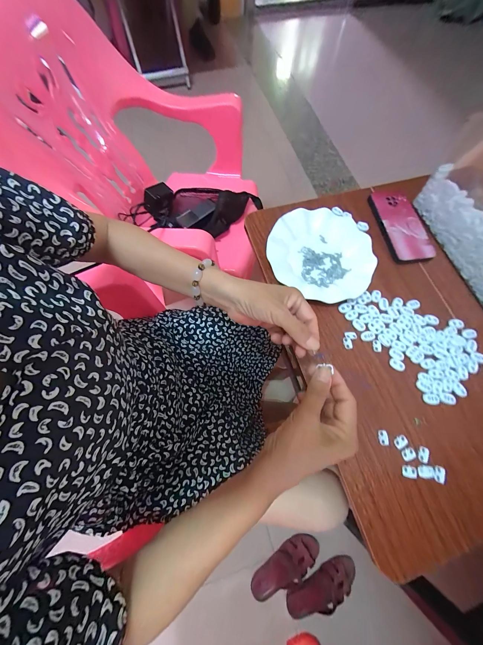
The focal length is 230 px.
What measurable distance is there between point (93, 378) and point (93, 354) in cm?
2.3

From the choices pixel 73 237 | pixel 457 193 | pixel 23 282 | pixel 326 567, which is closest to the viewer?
pixel 23 282

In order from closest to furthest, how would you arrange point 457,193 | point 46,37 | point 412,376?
point 412,376 < point 457,193 < point 46,37

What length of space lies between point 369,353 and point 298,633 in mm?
881

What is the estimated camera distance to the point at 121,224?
0.33m

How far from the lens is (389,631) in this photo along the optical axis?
621 millimetres

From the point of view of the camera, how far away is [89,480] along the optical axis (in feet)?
0.70

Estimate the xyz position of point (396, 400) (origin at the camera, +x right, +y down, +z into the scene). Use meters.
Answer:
(0.236, 0.117, 0.345)

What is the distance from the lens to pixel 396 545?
11.24 inches

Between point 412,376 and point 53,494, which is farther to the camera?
point 412,376

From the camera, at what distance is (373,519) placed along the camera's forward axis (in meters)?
0.29

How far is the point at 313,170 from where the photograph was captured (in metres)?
1.31

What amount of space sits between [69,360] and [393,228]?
1.805ft

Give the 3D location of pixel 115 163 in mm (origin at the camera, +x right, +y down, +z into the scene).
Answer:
(-344, -435, 622)

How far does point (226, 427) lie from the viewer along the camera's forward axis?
0.45 metres

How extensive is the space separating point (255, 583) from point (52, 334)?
88.6 centimetres

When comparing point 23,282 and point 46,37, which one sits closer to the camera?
point 23,282

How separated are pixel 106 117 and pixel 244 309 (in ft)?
2.21

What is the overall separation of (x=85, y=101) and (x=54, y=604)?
2.749 feet

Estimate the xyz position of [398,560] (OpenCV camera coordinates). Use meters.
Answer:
(0.193, 0.291, 0.279)

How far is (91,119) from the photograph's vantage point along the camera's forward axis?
54.7cm

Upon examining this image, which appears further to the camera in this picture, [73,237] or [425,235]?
[425,235]

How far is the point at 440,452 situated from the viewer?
1.076 ft
